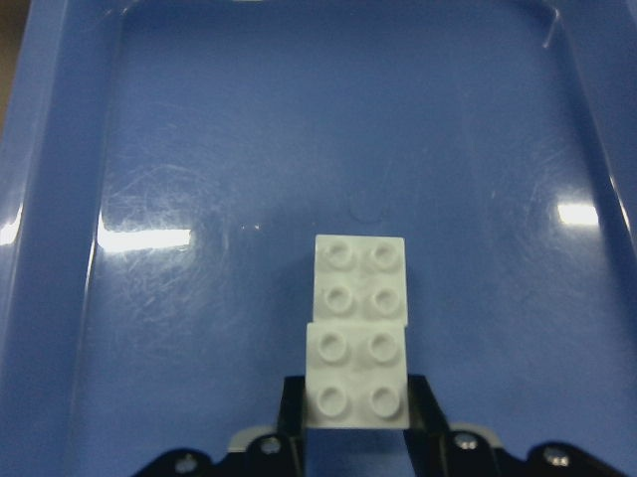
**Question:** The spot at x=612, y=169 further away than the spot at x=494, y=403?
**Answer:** yes

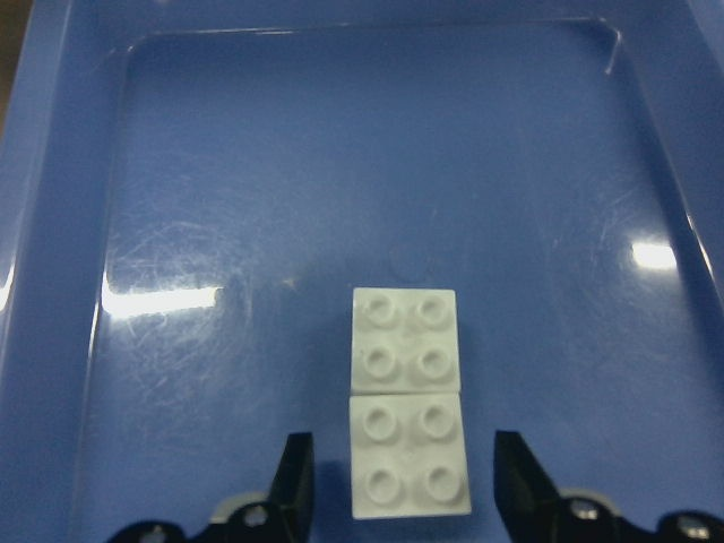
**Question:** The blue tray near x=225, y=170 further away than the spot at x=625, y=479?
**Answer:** yes

